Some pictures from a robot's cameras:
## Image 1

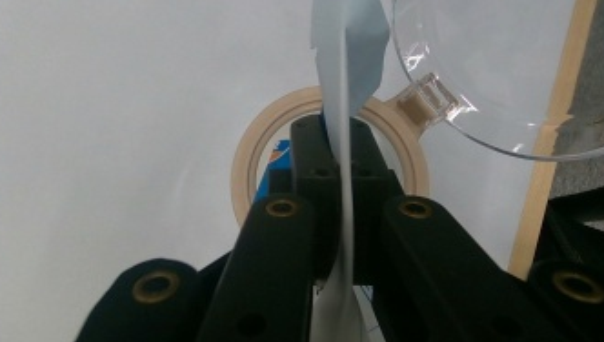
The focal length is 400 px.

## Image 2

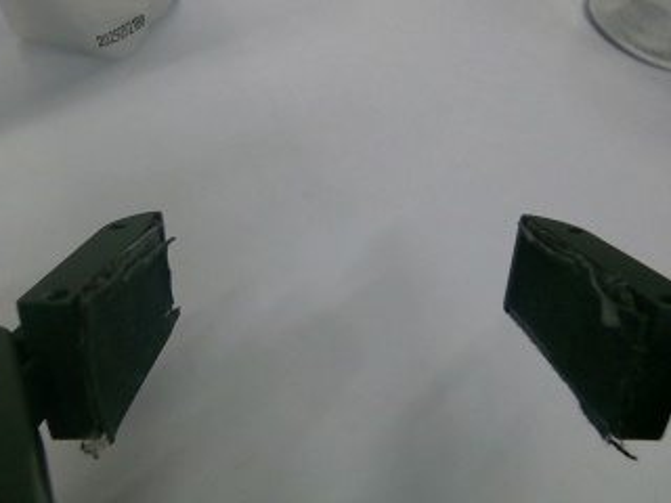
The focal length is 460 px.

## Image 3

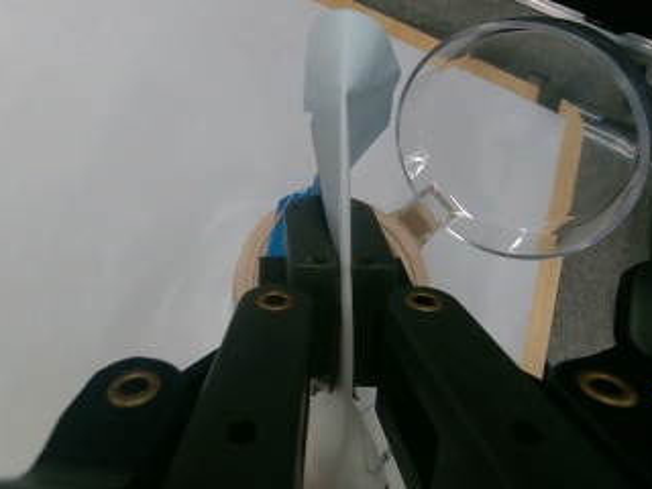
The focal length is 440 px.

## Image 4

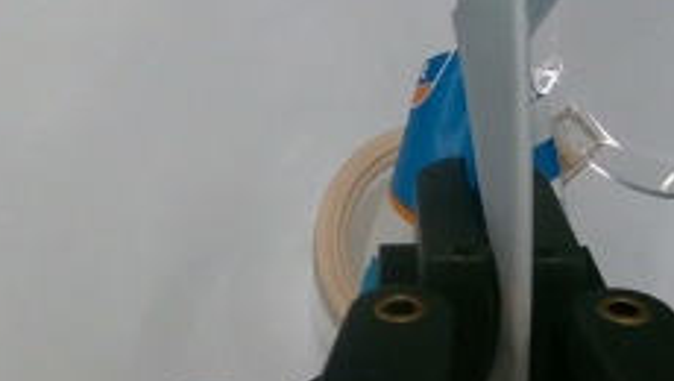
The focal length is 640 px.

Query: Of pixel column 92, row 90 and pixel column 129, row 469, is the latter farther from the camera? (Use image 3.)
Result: No
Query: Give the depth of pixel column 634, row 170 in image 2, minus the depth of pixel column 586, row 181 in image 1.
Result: -79.3 cm
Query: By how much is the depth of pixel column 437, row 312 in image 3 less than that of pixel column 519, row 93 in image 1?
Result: 19.7 cm
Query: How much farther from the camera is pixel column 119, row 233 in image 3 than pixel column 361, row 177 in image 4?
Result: 5.9 cm
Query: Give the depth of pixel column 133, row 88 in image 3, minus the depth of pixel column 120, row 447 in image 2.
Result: 18.4 cm
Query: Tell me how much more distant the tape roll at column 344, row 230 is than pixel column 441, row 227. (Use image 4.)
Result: Approx. 9.4 cm
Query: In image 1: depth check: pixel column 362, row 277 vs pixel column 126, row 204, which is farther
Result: Pixel column 126, row 204
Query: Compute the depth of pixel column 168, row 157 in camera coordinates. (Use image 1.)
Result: Approx. 24.2 cm
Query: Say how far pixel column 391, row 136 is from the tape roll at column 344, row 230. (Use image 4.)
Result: Approx. 3.4 cm
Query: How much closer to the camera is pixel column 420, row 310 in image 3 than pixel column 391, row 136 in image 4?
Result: 12.3 cm
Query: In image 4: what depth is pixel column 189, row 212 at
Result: Approx. 28.6 cm
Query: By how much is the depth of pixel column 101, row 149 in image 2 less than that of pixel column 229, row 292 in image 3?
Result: 11.7 cm
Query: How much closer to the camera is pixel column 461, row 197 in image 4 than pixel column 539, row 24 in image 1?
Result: 17.5 cm
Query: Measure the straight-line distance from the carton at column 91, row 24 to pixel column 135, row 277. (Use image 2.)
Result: Approx. 11.7 cm
